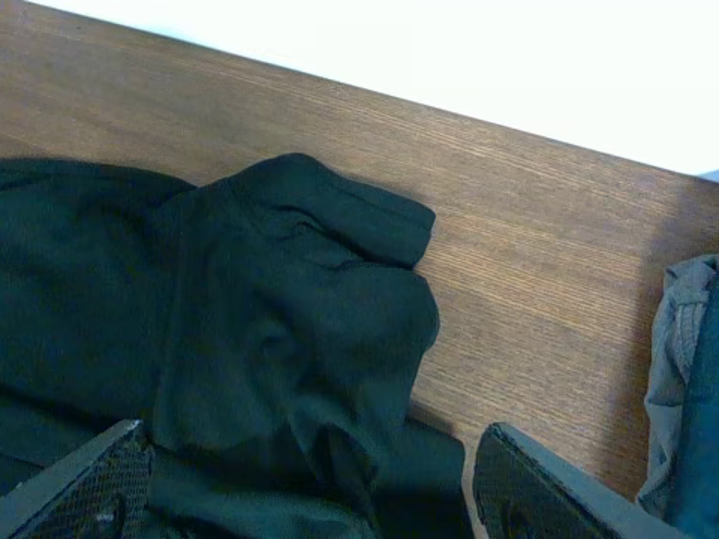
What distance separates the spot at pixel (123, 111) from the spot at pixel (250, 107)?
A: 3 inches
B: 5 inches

B

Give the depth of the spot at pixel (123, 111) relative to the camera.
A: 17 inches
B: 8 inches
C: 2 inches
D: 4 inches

A

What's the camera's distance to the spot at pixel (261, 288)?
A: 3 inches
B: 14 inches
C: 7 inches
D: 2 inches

B

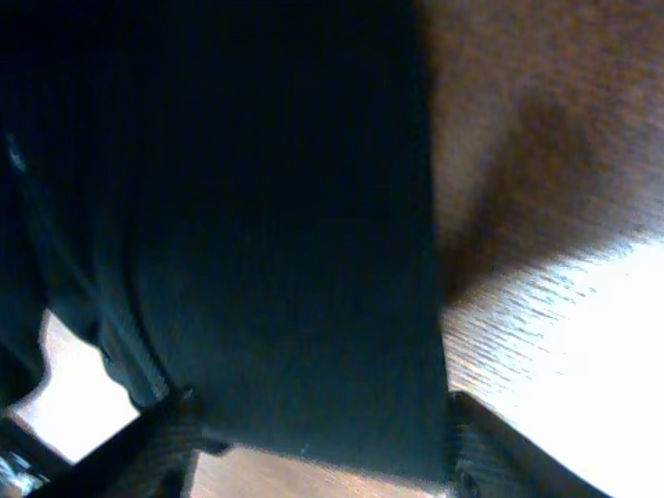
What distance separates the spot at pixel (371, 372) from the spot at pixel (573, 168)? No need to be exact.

2 inches

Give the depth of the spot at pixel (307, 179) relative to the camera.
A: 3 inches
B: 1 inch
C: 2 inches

A

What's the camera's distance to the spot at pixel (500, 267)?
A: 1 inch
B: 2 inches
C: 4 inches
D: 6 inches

C

